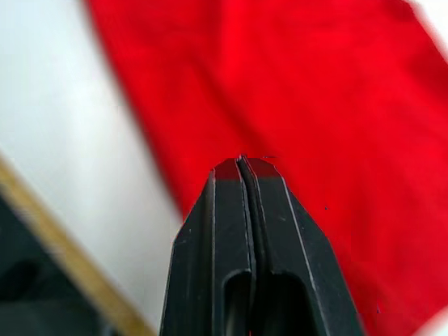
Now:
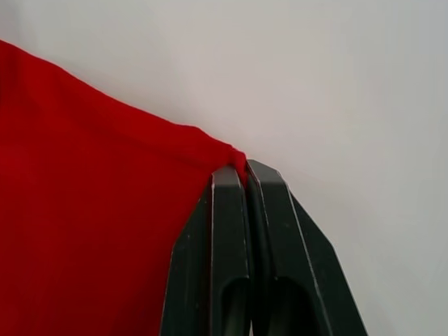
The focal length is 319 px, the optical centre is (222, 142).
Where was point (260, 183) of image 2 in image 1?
on the gripper
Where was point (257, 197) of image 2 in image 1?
on the gripper
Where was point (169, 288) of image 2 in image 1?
on the gripper
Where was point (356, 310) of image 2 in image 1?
on the gripper
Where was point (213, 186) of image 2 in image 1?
on the gripper
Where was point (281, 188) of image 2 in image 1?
on the gripper
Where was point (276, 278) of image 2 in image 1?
on the gripper
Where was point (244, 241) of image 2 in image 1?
on the gripper
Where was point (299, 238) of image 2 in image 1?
on the gripper
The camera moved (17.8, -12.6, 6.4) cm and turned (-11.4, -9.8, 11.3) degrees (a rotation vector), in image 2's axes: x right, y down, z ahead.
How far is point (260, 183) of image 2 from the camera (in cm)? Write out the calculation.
Same point in image 1: it moves with the camera, so can't triangulate
Estimated depth ≈ 7.3 cm
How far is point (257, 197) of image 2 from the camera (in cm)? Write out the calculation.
Same point in image 1: it moves with the camera, so can't triangulate
Estimated depth ≈ 7.0 cm
